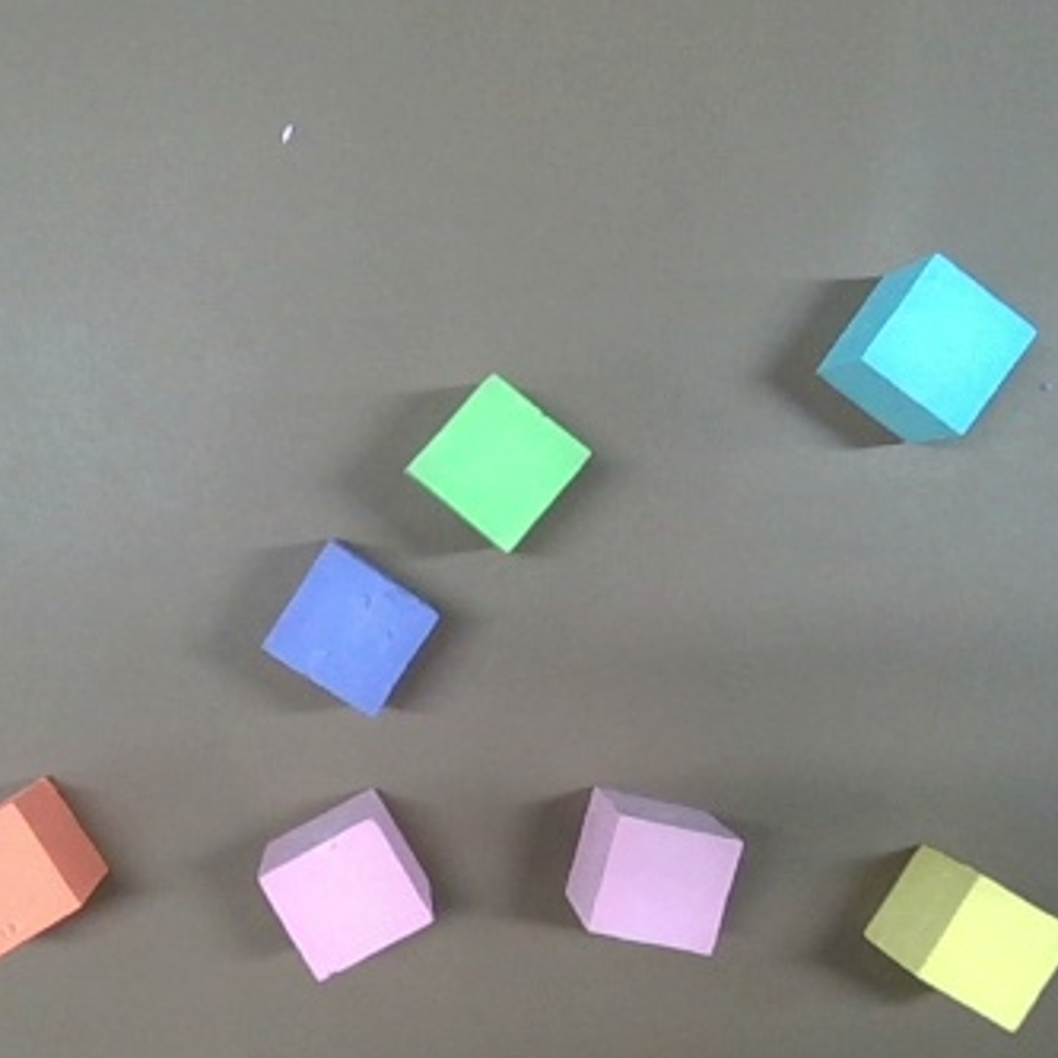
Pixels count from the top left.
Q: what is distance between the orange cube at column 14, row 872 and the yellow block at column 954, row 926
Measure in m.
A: Roughly 0.450 metres.
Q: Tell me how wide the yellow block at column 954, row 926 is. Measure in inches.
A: Somewhere near 2.3 inches.
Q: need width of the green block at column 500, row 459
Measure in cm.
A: roughly 6.0 centimetres
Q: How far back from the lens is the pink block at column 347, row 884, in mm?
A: 585 millimetres.
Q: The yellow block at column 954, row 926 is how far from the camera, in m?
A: Close to 0.590 metres.
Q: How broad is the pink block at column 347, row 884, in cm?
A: Probably around 6.8 centimetres.
